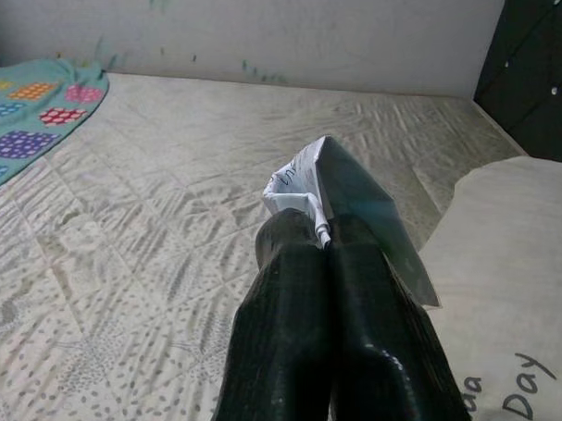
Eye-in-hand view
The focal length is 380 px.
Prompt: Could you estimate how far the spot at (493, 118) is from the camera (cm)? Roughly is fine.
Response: 117

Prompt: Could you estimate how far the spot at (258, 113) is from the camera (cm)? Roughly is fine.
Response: 115

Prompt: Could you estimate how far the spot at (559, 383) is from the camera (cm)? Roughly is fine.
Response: 33

